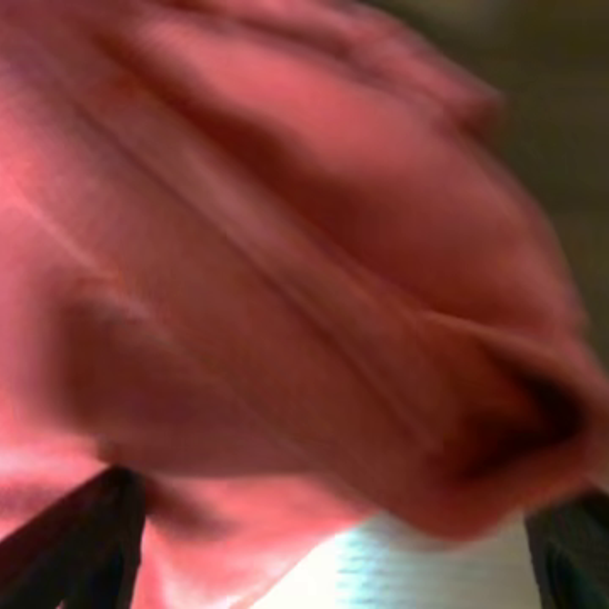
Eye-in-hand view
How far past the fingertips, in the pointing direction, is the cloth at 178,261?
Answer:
1.1 inches
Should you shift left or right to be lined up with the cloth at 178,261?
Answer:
left
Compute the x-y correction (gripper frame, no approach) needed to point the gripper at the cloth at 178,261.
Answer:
left by 1.1 inches, then up by 1.4 inches
